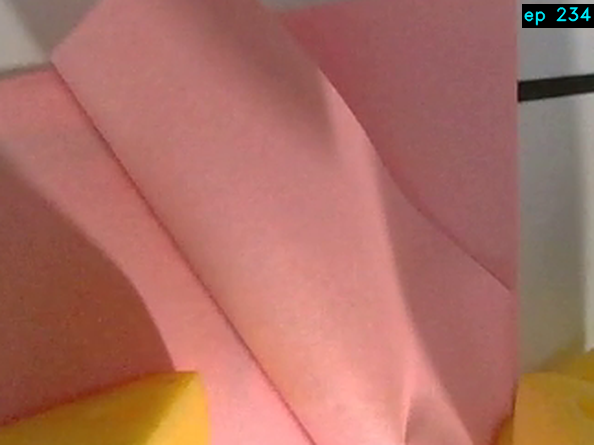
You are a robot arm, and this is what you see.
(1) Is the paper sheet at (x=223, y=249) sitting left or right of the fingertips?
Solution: left
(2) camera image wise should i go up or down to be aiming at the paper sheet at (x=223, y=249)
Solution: up
